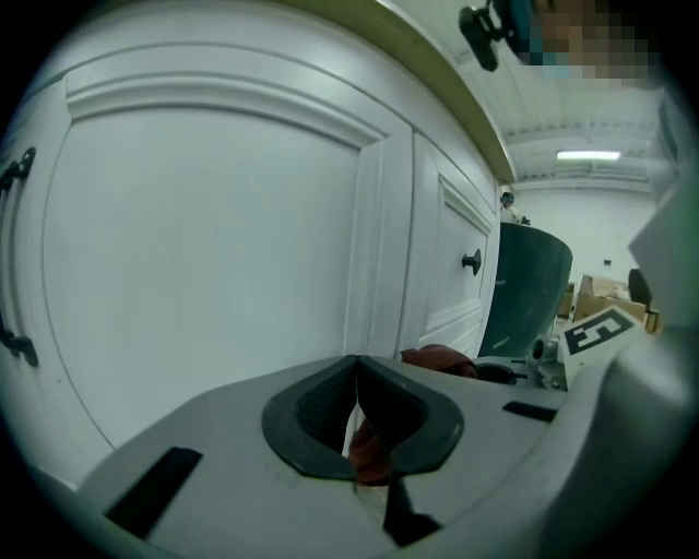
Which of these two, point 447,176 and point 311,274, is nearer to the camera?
point 311,274

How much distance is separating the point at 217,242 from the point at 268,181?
38 millimetres

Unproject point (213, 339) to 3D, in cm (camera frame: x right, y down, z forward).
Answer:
(-6.7, 3.0, 6.4)

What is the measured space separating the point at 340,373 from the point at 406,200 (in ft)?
0.409

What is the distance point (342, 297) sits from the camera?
10.1cm

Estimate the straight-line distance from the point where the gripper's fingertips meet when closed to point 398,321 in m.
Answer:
0.038

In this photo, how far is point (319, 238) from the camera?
3.49 inches

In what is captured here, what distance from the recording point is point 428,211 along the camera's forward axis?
0.128m

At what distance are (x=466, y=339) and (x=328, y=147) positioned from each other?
1.099ft

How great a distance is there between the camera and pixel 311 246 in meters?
0.087

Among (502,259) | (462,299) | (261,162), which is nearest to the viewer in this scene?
(261,162)

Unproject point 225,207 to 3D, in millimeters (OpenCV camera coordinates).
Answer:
(-57, -32, 61)

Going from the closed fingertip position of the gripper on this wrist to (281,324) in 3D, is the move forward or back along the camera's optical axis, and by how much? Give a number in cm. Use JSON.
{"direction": "back", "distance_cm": 2.7}

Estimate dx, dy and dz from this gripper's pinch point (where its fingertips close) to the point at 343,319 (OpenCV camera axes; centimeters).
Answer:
(-1.3, -2.7, -0.7)

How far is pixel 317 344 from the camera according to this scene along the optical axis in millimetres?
96

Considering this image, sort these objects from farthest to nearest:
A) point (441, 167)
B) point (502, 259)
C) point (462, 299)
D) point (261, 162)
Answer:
point (502, 259)
point (462, 299)
point (441, 167)
point (261, 162)

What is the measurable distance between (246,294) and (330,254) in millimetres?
49

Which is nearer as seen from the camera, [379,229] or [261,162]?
[261,162]

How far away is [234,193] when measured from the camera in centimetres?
6.2

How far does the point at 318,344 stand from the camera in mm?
96

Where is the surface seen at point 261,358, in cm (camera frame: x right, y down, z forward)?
(-4.9, 4.4, 7.8)

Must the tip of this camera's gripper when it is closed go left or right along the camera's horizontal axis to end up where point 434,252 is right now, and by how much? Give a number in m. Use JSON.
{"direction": "right", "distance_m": 0.068}

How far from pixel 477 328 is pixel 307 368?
0.354 meters

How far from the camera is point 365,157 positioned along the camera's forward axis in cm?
9.3

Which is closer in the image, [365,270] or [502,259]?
[365,270]

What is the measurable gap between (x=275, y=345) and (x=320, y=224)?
2.80 inches

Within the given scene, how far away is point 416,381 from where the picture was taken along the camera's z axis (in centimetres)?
7.0
